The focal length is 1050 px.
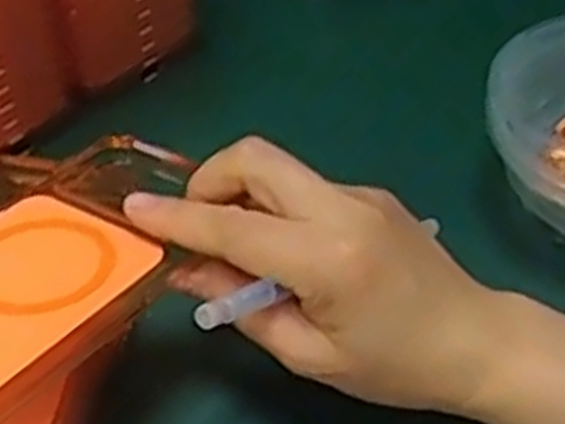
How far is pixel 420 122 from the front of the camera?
1.972 ft

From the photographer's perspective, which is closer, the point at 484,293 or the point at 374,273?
the point at 374,273

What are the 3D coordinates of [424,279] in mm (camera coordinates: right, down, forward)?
(52, 25, 381)

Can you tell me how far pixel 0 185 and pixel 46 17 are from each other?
8.6 centimetres

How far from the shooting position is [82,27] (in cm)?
50.5

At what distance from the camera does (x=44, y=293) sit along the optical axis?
1.226 ft

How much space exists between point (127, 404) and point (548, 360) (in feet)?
0.591

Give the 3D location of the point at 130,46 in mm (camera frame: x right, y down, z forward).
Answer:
(-76, -83, 530)

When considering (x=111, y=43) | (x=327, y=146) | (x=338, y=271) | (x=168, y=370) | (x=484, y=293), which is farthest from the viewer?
(x=327, y=146)

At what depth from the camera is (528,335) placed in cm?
39.3

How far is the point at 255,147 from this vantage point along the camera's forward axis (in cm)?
37.9

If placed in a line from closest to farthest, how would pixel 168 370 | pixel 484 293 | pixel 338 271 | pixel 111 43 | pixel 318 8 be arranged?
pixel 338 271
pixel 484 293
pixel 168 370
pixel 111 43
pixel 318 8

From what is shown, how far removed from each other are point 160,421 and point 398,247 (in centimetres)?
13.7

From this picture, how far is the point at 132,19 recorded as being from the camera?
51.7cm

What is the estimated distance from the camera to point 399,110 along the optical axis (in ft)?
2.004

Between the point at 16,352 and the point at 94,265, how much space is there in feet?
0.154

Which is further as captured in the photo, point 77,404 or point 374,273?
point 77,404

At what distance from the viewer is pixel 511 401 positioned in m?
0.386

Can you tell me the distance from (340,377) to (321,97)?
0.993 feet

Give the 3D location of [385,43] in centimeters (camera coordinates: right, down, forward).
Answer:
(5.7, -9.3, 58.0)

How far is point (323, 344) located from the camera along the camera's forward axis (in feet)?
1.245
